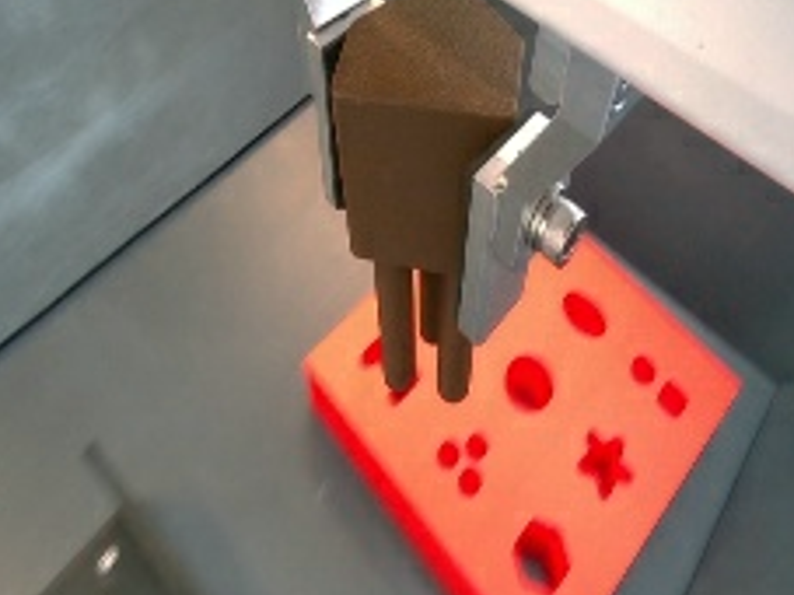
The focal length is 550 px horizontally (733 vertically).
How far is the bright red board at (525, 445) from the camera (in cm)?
39.1
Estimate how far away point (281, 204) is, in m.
0.53
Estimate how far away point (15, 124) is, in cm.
45.4
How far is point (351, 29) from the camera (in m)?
0.12
